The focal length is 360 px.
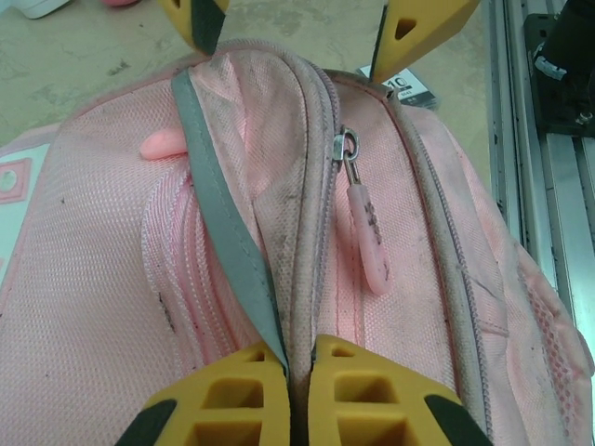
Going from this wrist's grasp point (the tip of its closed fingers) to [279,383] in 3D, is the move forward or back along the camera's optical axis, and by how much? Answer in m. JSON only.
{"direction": "back", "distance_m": 0.026}

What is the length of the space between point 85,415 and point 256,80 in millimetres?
114

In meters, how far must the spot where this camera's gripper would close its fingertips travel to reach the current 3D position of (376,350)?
0.02

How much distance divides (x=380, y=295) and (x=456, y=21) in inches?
3.14

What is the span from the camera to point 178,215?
10.7 cm

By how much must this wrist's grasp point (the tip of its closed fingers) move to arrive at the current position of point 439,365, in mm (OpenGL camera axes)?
(39, -5, -5)

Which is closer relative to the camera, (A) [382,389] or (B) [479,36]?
(A) [382,389]

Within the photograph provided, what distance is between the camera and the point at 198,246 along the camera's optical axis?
0.10 metres

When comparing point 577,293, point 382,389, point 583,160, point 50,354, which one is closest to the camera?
point 382,389

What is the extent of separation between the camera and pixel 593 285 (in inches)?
10.17

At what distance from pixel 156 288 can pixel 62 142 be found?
0.09 meters

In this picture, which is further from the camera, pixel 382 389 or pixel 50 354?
pixel 50 354

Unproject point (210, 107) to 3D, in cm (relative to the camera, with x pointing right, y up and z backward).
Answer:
(-2.6, 3.6, -11.5)

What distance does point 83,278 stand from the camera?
0.12 metres

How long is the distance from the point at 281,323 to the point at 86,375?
0.236 feet

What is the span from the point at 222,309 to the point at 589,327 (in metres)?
0.27

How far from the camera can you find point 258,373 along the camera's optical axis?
72 mm

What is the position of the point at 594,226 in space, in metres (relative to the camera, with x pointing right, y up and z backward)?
(0.239, -0.004, -0.284)

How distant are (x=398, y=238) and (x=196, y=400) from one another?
0.07 metres

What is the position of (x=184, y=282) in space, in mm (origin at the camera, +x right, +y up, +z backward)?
(-31, -18, -103)

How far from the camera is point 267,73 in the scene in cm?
11.2

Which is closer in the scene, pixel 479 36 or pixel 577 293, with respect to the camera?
pixel 577 293

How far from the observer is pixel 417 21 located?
0.321ft

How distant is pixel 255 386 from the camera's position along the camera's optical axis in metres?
0.07

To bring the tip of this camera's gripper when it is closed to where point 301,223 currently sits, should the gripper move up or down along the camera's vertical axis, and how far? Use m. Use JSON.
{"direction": "up", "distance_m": 0.034}

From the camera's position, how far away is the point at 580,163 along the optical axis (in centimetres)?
32.0

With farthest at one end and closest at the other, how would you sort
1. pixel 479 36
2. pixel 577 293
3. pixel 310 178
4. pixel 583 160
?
pixel 479 36 → pixel 583 160 → pixel 577 293 → pixel 310 178
